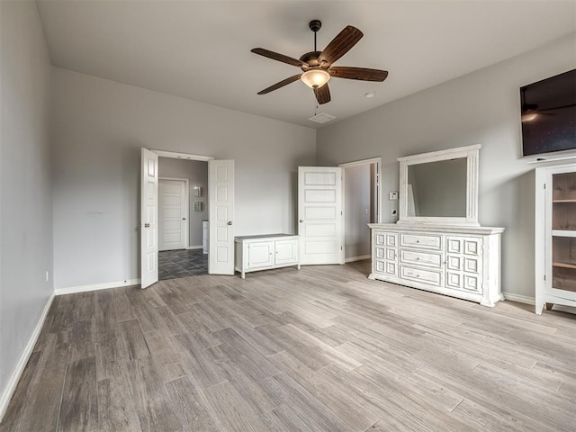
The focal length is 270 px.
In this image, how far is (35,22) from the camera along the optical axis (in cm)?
264

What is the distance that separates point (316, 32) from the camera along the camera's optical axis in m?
2.92

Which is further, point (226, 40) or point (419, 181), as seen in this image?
point (419, 181)

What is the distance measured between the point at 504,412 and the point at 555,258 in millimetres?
2266

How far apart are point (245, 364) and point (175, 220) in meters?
6.72

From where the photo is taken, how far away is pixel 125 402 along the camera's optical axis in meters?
1.66

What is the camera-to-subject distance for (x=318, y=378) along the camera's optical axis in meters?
1.89

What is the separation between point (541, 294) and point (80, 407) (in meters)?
4.33

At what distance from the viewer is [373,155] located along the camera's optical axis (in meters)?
5.17

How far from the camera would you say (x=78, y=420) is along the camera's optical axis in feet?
4.98

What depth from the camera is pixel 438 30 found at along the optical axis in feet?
9.50

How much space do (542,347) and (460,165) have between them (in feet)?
8.07

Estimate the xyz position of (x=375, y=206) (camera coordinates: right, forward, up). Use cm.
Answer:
(217, 657, 23)

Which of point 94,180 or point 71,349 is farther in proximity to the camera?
point 94,180

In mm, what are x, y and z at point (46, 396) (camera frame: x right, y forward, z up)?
(-1556, 1713, -1162)

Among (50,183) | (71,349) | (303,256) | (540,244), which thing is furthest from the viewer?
(303,256)

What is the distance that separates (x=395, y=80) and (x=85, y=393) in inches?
193

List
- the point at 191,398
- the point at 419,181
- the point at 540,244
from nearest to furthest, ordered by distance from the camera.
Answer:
the point at 191,398 → the point at 540,244 → the point at 419,181

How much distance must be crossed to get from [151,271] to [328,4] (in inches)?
166

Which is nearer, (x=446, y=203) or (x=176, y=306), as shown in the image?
(x=176, y=306)

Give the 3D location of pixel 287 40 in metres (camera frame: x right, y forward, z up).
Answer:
(-0.01, 3.06, 2.02)

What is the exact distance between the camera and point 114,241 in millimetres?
4160

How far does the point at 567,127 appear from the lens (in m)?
2.98
